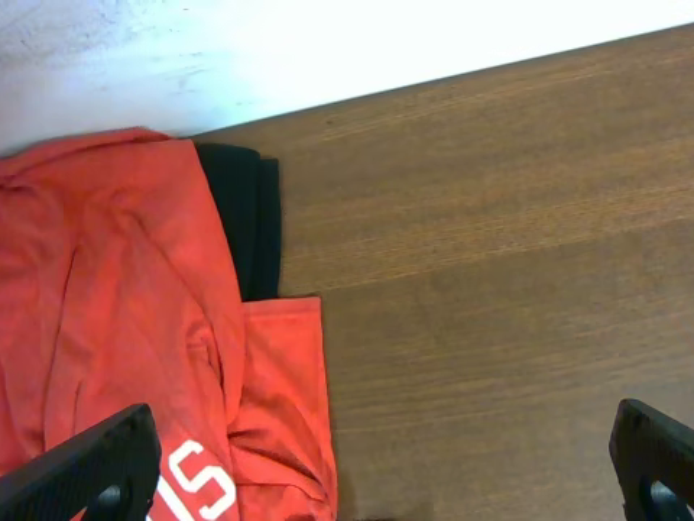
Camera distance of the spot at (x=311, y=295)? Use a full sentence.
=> The spot at (x=311, y=295) lies at roughly 35.4 centimetres from the camera.
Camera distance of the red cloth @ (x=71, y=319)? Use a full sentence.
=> The red cloth @ (x=71, y=319) lies at roughly 35.5 centimetres from the camera.
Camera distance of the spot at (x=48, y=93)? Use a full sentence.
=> The spot at (x=48, y=93) lies at roughly 32.7 centimetres from the camera.
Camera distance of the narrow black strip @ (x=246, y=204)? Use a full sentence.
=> The narrow black strip @ (x=246, y=204) lies at roughly 36.7 centimetres from the camera.
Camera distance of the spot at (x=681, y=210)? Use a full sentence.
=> The spot at (x=681, y=210) lies at roughly 31.2 centimetres from the camera.
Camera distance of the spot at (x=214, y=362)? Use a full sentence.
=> The spot at (x=214, y=362) lies at roughly 33.6 centimetres from the camera.
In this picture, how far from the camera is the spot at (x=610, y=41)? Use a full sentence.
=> From where the picture was taken, the spot at (x=610, y=41) is about 34.5 centimetres away.
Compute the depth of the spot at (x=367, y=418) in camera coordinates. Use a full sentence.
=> The range from the camera to the spot at (x=367, y=418) is 33.0 centimetres.
